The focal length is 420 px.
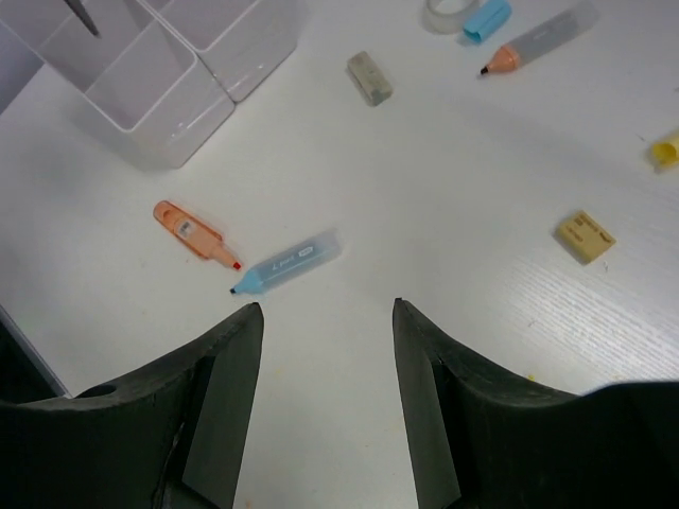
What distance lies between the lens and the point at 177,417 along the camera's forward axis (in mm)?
72

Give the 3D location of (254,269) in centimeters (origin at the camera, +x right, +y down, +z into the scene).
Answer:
(-7.4, 1.0, 35.5)

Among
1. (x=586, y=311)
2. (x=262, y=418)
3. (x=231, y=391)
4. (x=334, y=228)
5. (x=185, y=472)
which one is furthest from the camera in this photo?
(x=334, y=228)

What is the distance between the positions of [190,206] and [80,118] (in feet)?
0.692

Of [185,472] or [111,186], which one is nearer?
[185,472]

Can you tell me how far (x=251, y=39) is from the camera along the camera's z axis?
1.258ft

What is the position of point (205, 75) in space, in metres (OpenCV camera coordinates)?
(-0.123, -0.164, 0.375)

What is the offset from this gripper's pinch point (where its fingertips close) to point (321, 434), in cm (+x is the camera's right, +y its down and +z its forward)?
(-0.9, 11.2, 16.1)

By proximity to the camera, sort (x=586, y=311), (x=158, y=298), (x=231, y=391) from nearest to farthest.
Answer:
(x=231, y=391) < (x=586, y=311) < (x=158, y=298)

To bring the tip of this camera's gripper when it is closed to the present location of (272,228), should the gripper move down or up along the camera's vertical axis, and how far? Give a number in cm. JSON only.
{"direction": "up", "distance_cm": 4.5}

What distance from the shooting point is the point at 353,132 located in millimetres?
380

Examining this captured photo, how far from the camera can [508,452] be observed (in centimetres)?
5.1

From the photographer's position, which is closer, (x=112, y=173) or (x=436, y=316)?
(x=436, y=316)

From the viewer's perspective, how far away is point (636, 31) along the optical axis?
33.7cm

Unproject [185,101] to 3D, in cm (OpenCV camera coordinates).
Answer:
(-14.1, -14.1, 37.6)

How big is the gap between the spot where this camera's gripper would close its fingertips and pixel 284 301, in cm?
20.5

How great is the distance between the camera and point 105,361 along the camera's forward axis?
37.9 cm

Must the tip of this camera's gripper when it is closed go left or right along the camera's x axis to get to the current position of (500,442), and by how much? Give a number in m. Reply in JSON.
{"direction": "right", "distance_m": 0.024}

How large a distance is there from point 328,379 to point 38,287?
32.4 centimetres

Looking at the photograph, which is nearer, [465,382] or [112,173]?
[465,382]

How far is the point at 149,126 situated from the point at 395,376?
0.297m

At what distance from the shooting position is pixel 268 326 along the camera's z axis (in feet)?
1.137

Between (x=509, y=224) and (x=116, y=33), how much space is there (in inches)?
15.30

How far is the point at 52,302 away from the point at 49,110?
248 mm

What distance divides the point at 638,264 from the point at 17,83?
28.44 inches

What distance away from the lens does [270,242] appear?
369mm

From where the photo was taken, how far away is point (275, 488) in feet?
1.010
